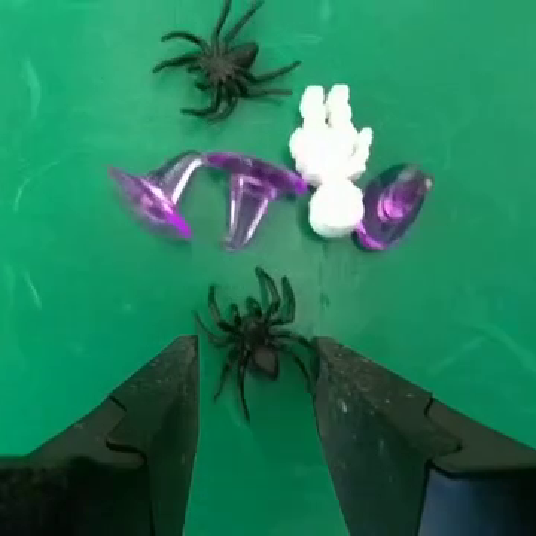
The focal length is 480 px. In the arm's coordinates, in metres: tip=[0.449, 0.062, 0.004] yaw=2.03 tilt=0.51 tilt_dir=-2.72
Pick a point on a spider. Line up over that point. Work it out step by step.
Spider: at (219, 60)
Where the gripper would land: (254, 356)
Offset right in the picture ~ -0.007 m
Offset up in the picture ~ 0.073 m
Picture right, in the arm's axes = (cos(yaw), sin(yaw)) = (cos(2.03), sin(2.03)) = (-0.443, 0.896)
Picture up, in the arm's axes = (-sin(yaw), cos(yaw)) = (-0.896, -0.443)
Move = offset right * picture right + offset up * picture up = -0.007 * (-0.443, 0.896) + 0.073 * (-0.896, -0.443) = (-0.062, -0.039) m
Target = tip + move = (0.449, 0.062) + (-0.062, -0.039) = (0.387, 0.023) m
Distance to move = sqrt((-0.062)**2 + (-0.039)**2) = 0.073 m
Lined up already (within 0.02 m)? 0.073 >= 0.02, so no
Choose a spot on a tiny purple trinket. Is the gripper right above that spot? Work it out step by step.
Tiny purple trinket: at (395, 192)
Where the gripper would land: (254, 356)
Offset right in the picture ~ 0.035 m
Offset up in the picture ~ 0.039 m
Picture right, in the arm's axes = (cos(yaw), sin(yaw)) = (cos(2.03), sin(2.03)) = (-0.443, 0.896)
Picture up, in the arm's axes = (-sin(yaw), cos(yaw)) = (-0.896, -0.443)
Move = offset right * picture right + offset up * picture up = 0.035 * (-0.443, 0.896) + 0.039 * (-0.896, -0.443) = (-0.050, 0.014) m
Target = tip + move = (0.449, 0.062) + (-0.050, 0.014) = (0.399, 0.076) m
Distance to move = sqrt((-0.050)**2 + 0.014**2) = 0.052 m
Lined up (within 0.02 m)? 0.052 >= 0.02, so no
